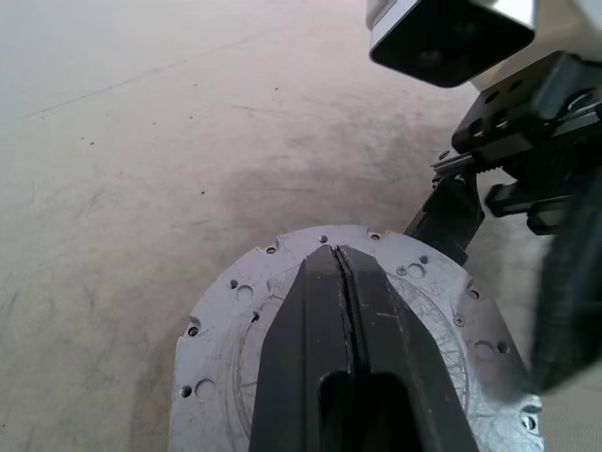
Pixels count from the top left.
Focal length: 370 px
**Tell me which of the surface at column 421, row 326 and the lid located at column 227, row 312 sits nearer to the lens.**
surface at column 421, row 326

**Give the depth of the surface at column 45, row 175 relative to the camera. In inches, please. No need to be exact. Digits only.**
7

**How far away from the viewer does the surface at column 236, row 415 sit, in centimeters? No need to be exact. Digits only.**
9

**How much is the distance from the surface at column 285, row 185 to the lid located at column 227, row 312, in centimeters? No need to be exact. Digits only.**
8

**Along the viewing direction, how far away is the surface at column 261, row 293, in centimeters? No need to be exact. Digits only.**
11

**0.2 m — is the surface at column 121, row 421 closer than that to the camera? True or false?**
true

